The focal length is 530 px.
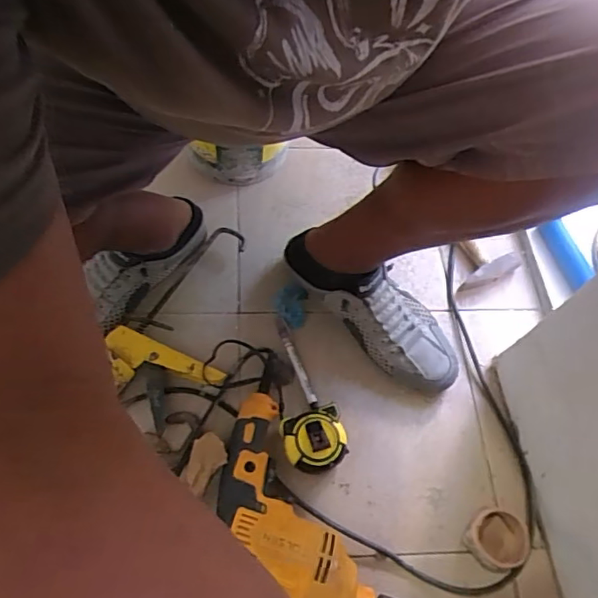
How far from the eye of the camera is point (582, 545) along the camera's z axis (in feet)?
1.787

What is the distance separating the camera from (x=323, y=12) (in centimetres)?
26.5

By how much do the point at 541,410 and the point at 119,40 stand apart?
1.921ft

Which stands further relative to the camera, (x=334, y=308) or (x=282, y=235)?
(x=282, y=235)

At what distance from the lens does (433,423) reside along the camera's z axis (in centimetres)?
66.7

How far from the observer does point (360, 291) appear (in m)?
0.637

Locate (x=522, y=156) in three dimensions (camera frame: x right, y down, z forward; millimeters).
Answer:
(172, -110, 415)

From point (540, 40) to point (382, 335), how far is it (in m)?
0.362

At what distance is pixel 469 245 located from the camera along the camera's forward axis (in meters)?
0.771

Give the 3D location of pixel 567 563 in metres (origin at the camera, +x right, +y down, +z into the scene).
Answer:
(0.280, 0.277, 0.576)

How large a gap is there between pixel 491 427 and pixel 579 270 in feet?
0.832

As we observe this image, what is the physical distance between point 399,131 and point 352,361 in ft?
1.066

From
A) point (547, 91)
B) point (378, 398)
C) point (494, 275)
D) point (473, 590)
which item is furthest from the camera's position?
point (494, 275)

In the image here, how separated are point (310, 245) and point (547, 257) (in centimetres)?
35.1

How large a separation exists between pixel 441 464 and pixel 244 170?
1.576 feet

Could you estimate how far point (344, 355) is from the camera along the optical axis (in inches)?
27.36

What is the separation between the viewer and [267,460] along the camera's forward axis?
585 millimetres

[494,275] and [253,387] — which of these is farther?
[494,275]

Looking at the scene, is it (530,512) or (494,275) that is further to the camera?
(494,275)

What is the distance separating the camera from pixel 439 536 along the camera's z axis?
1.991 ft

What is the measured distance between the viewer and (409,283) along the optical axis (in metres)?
0.753

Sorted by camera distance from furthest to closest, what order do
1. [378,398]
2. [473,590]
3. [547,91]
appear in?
[378,398] → [473,590] → [547,91]

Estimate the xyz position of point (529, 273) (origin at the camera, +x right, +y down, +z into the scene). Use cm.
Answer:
(32.9, -3.6, 77.1)
